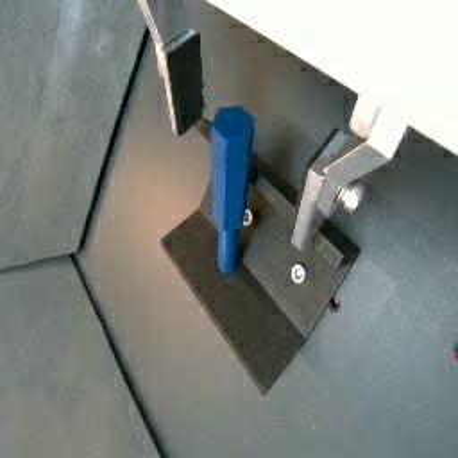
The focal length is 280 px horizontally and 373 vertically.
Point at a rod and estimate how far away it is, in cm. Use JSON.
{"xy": [229, 188], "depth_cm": 15.4}
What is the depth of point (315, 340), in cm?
19.3
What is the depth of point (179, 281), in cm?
26.9
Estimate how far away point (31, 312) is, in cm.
34.7
